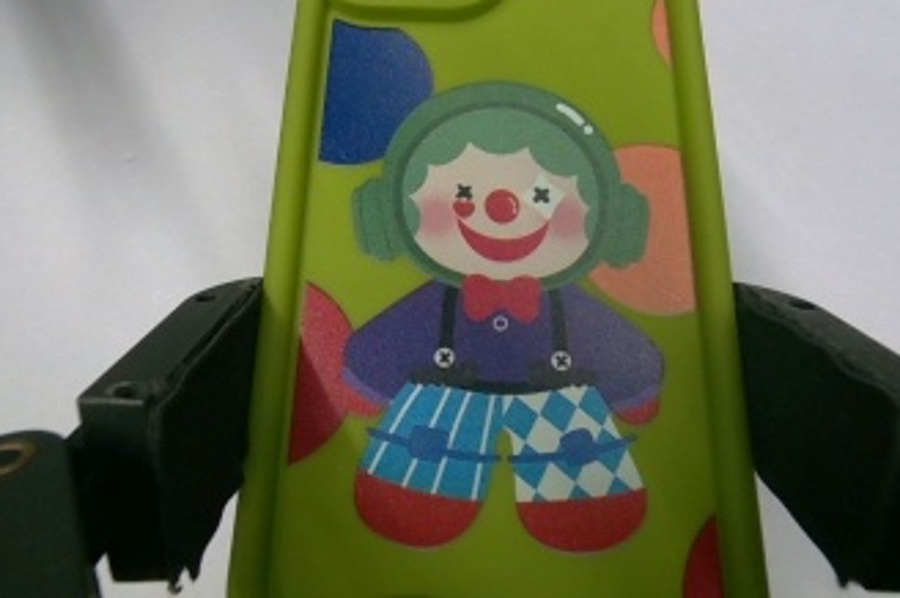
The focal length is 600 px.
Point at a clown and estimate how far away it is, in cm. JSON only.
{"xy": [500, 357], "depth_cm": 8.2}
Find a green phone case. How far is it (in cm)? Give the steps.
Position in the image: (500, 453)
Edge pixels: (267, 268), (725, 268)
Apparent size = 725 - 267 = 458 px
Real size ~ 6.5 cm
Distance from the camera = focal length * real size / apparent size = 600 * 6.5 / 458 = 8.5 cm
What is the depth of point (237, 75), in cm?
20.2
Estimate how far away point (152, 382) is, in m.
0.061
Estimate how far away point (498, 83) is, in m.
0.094
